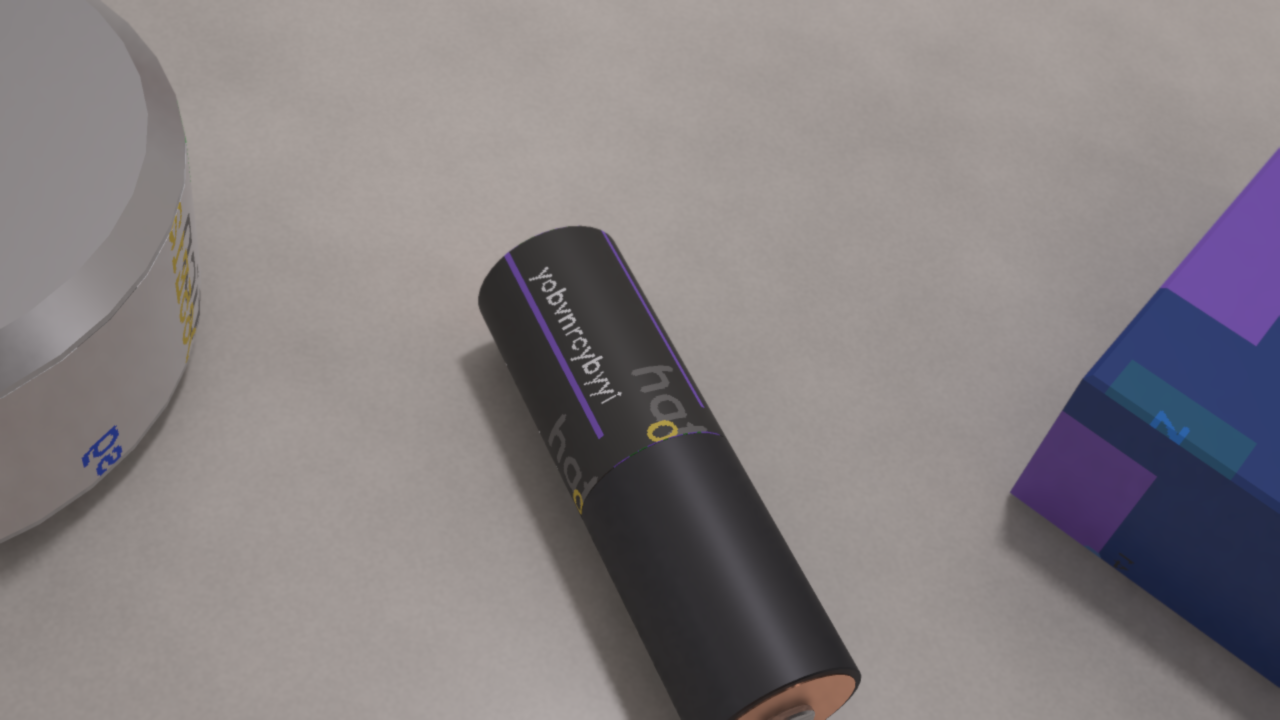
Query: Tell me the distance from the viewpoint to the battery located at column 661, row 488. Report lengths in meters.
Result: 0.180
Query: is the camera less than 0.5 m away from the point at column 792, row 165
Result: yes
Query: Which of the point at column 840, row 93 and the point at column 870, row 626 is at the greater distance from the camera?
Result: point at column 840, row 93
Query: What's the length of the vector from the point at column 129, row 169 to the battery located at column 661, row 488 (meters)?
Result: 0.073
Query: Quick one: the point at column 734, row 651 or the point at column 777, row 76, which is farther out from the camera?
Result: point at column 777, row 76
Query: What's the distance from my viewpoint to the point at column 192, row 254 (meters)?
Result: 0.194
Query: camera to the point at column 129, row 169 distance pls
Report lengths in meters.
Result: 0.178
